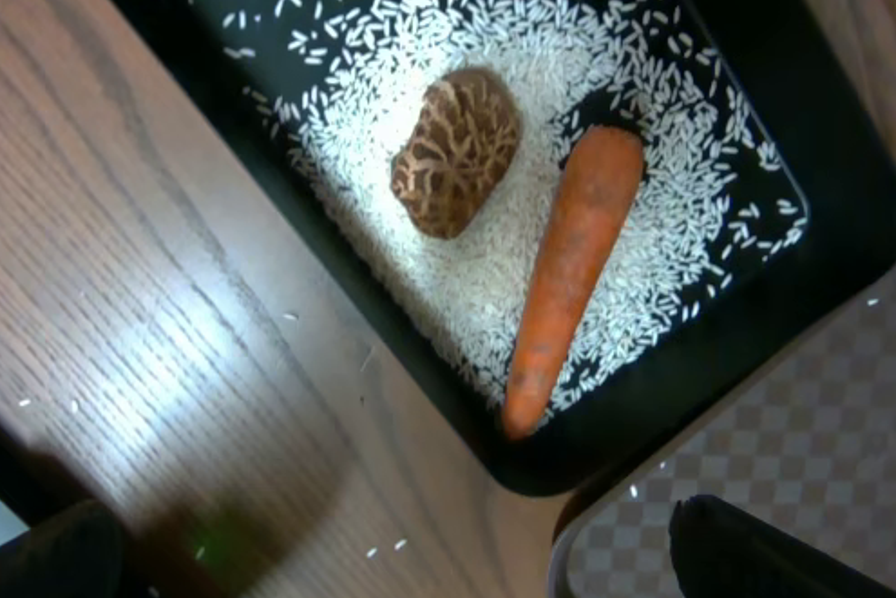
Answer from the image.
The forward offset of the carrot at x=603, y=167 from the gripper's fingertips along the approach axis is fifteen centimetres.
In the left-right direction, the black tray at x=603, y=435 is displaced from the claw by nine centimetres to the right.
To aim the arm at the carrot at x=603, y=167, jog it eight centimetres to the right and three centimetres up.
